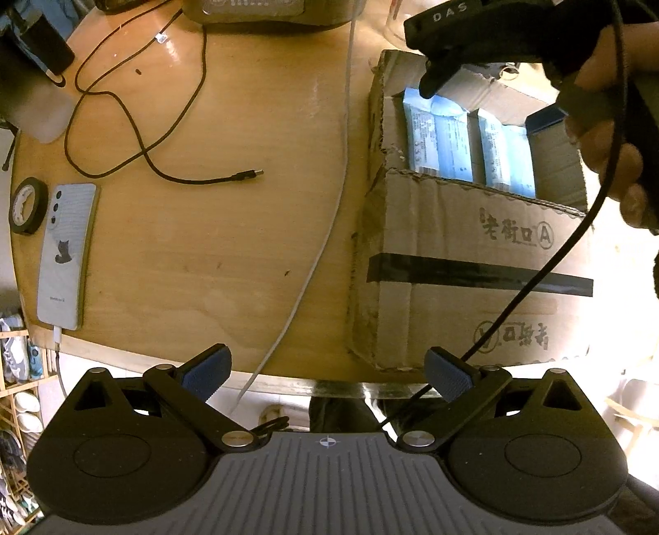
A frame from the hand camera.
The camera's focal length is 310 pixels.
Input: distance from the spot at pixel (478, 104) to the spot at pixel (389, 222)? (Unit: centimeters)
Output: About 21.3 centimeters, straight-line.
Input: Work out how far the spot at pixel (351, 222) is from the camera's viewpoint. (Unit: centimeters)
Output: The camera is 27.1 centimeters from the spot at pixel (351, 222).
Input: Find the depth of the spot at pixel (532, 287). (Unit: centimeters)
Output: The camera is 19.6 centimeters from the spot at pixel (532, 287).
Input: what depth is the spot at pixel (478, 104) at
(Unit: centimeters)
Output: The depth is 26.4 centimeters.
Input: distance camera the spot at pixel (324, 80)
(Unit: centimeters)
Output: Somewhere near 28.0 centimeters.
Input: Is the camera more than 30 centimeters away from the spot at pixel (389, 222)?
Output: No.
